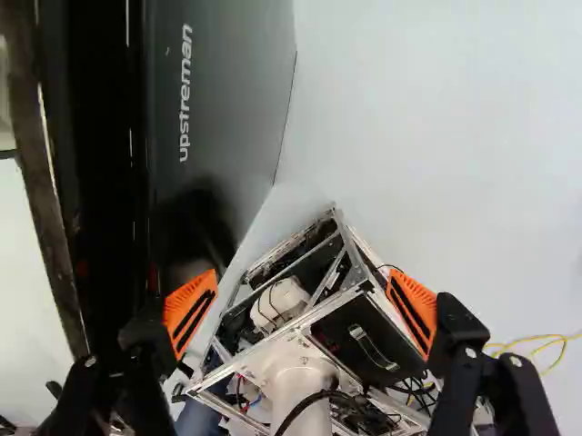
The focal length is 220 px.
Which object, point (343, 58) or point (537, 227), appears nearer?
point (343, 58)

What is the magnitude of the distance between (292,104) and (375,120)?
0.306 metres

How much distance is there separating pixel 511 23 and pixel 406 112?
0.420 m

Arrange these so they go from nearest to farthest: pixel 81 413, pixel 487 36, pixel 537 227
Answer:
pixel 81 413 → pixel 487 36 → pixel 537 227

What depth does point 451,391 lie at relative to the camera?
0.088 meters

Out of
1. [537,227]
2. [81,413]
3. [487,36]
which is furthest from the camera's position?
[537,227]

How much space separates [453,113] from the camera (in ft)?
2.565

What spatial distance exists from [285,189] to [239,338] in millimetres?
566

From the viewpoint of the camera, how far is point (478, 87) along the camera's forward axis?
2.462ft

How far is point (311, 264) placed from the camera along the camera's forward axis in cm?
66.7

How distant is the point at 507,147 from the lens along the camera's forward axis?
82.5 cm

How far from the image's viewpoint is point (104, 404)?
97mm

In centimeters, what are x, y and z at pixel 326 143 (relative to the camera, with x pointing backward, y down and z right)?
(-82.6, -31.5, 10.0)

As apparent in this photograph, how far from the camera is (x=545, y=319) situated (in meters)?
1.139

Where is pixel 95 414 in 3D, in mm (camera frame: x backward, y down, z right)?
(-86, 79, -85)

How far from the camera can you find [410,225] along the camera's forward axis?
95.0cm

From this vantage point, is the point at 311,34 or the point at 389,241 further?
the point at 389,241

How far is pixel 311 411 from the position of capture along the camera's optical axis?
0.400 m

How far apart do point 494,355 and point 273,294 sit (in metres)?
1.486

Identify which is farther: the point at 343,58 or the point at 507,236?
the point at 507,236

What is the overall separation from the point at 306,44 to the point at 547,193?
1139mm

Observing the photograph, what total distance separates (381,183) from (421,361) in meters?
0.620

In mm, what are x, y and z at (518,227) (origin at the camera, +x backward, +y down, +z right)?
(-947, 3, 973)
